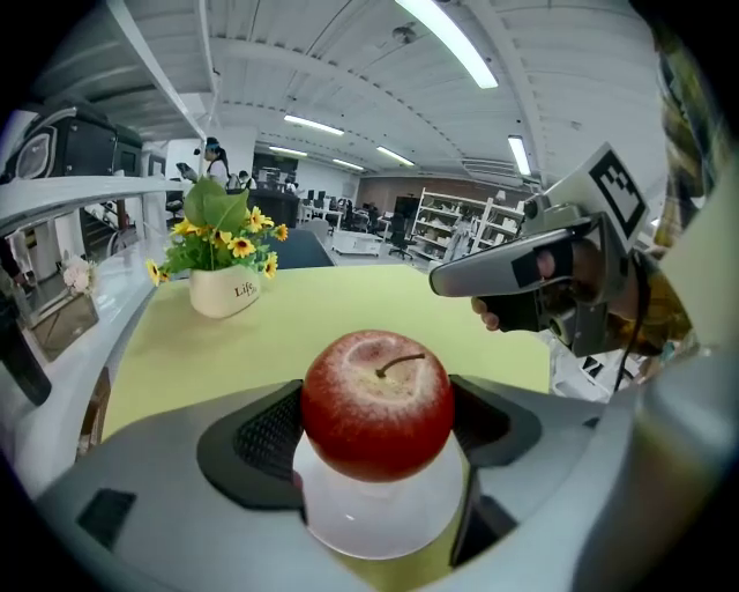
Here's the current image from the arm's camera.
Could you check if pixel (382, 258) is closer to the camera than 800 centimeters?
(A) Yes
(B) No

A

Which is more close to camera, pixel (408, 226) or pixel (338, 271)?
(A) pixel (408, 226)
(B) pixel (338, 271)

B

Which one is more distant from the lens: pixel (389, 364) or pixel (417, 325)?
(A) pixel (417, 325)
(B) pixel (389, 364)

A

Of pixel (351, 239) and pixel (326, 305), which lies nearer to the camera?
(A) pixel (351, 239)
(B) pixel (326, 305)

B

